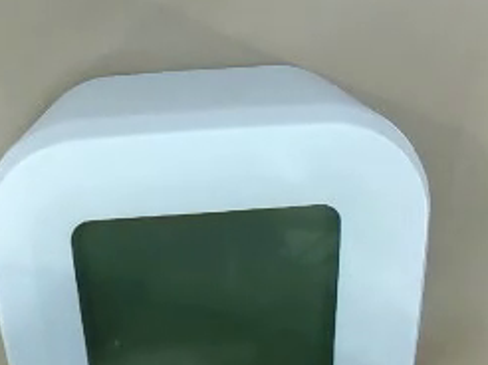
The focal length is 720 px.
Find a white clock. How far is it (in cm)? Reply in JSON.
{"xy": [203, 239], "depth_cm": 10.0}
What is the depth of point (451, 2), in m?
0.142
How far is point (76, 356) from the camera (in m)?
0.105
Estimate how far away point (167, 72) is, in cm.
14.3
